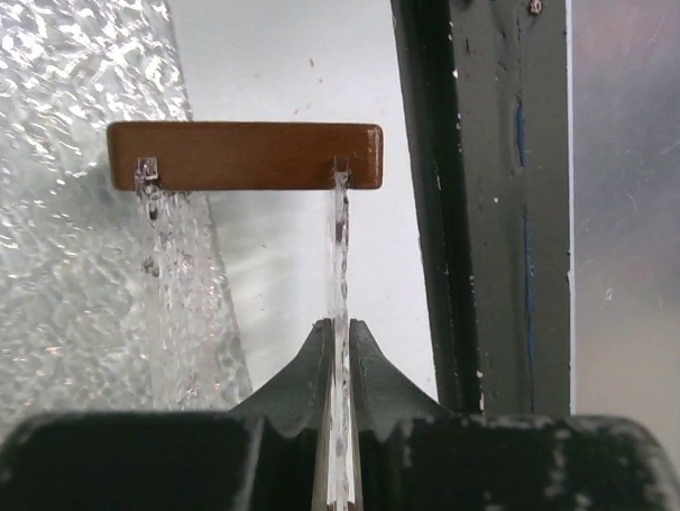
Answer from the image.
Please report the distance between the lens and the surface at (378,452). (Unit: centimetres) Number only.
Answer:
4.5
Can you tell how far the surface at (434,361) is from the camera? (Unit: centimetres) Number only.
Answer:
30.6
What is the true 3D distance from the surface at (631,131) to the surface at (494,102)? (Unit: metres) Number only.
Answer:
0.197
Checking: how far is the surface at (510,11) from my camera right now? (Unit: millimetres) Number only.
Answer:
277
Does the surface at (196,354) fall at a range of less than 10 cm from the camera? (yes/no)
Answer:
No
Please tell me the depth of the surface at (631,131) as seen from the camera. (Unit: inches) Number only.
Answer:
15.4
